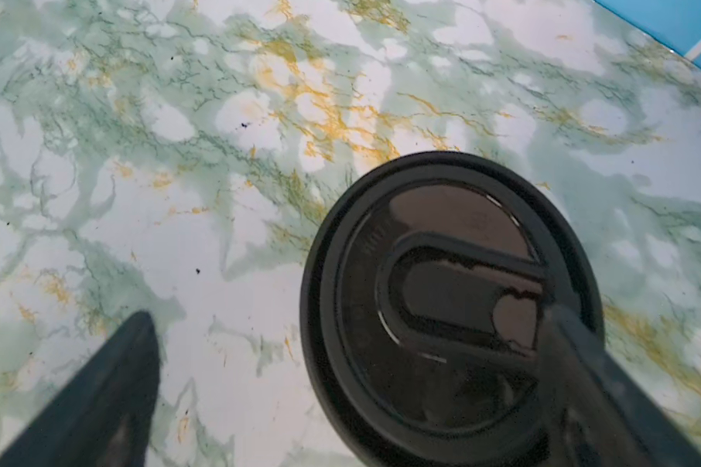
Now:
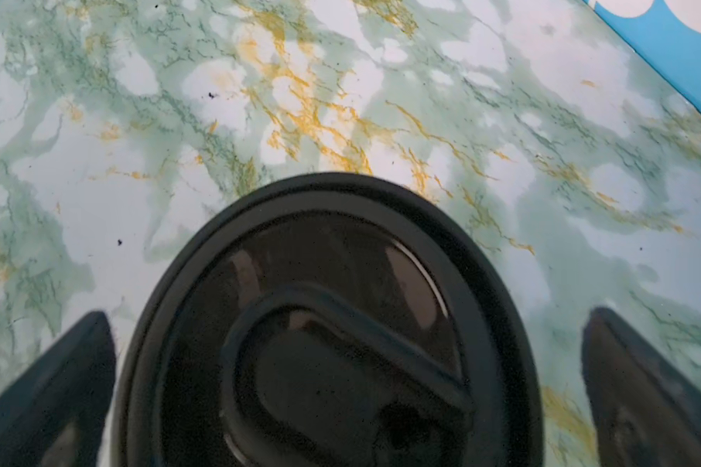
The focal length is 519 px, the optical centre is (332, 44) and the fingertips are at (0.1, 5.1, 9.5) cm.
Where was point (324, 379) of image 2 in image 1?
[450, 287]
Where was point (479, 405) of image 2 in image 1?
[555, 276]
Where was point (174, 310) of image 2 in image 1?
[332, 287]
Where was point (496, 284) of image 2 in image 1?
[545, 202]
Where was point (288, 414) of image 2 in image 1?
[437, 314]
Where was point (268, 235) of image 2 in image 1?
[378, 210]
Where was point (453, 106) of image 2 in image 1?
[455, 83]
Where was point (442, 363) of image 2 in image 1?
[525, 255]
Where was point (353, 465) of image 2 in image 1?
[490, 333]
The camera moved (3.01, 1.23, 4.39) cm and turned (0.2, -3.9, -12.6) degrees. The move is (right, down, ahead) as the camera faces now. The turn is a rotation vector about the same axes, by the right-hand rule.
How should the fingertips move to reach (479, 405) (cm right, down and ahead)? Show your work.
Same point in image 1: (555, 276)
Lens distortion: small
Corrected for the turn = (555, 276) rotated by (-0.2, 3.9, 12.6) degrees = (539, 333)
Parallax in y = 333 - 405 = -72 px
Pixels from centre = 333 - 44 = 289 px
Depth = (focal length * move down - pixels from centre * move ahead) / parallax = (519 * 1.23 - 289 * 4.39) / (-72) = (638.37 - 1268.71) / (-72) = -630.34 / (-72) = 8.8 cm
Right of the camera ~ 2.5 cm
Down from the camera ~ 5.7 cm
Offset = (right, down, depth) - fingertips = (2.5, 5.7, 8.8) - (0.1, 5.1, 9.5) = (2.4, 0.6, -0.7) cm
Would the fingertips close on that exact spot? maybe
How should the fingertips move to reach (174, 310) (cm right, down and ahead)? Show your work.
Same point in image 1: (332, 287)
Lens distortion: small
Corrected for the turn = (332, 287) rotated by (-0.2, 3.9, 12.6) degrees = (314, 287)
Parallax in x = 314 - 174 = 140 px
Pixels from centre = 314 - 332 = -18 px
Depth = (focal length * move right - pixels from centre * move ahead) / parallax = (519 * 3.01 - (-18) * 4.39) / 140 = (1562.19 - (-79.02)) / 140 = 1641.21 / 140 = 11.7 cm
Right of the camera ~ -3.6 cm
Down from the camera ~ 5.6 cm
Offset = (right, down, depth) - fingertips = (-3.6, 5.6, 11.7) - (0.1, 5.1, 9.5) = (-3.7, 0.5, 2.2) cm
Would the fingertips close on that exact spot? no
